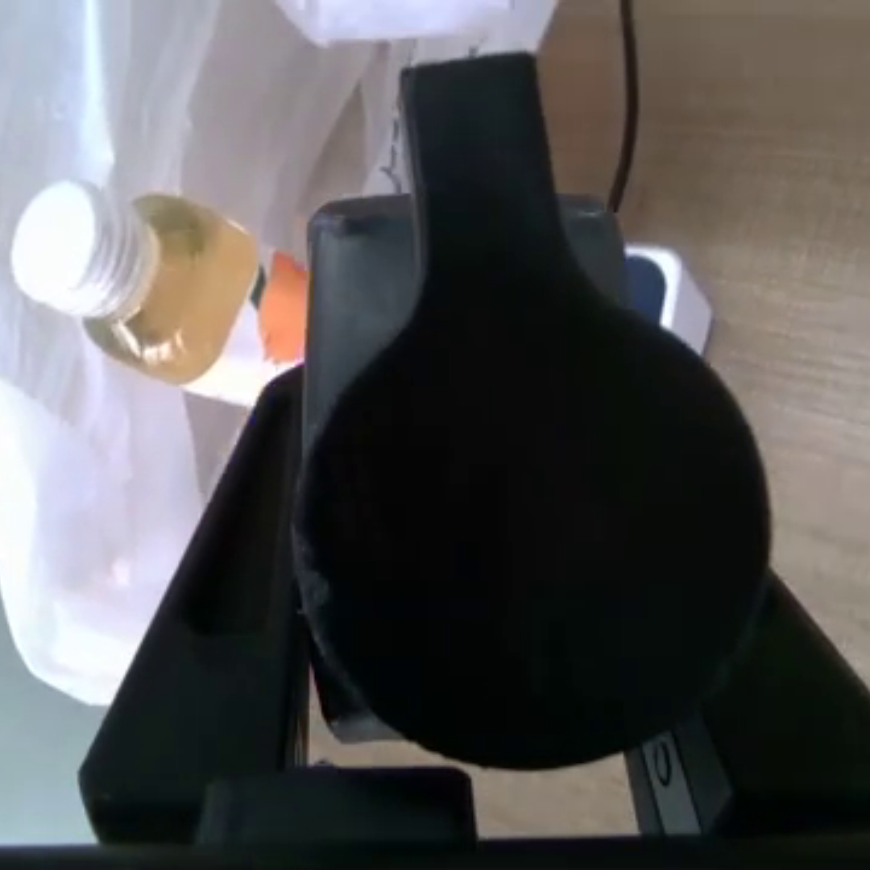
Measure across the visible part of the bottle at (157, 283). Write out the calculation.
Real size ≈ 7.0 cm
Opposite edges: (15, 230), (237, 313)
Size in the image = sqrt((237 - 15)^2 + (313 - 230)^2) = 237 px
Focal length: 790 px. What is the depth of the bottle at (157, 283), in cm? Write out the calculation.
Distance from the camera = focal length * real size / size in the image = 790 * 7.0 / 237 = 23.3 cm
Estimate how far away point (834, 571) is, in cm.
27.0
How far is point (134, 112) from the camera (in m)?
0.286
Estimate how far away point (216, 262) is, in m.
0.254
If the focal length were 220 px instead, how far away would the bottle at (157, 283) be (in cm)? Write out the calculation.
Distance from the camera = focal length * real size / size in the image = 220 * 7.0 / 237 = 6.5 cm
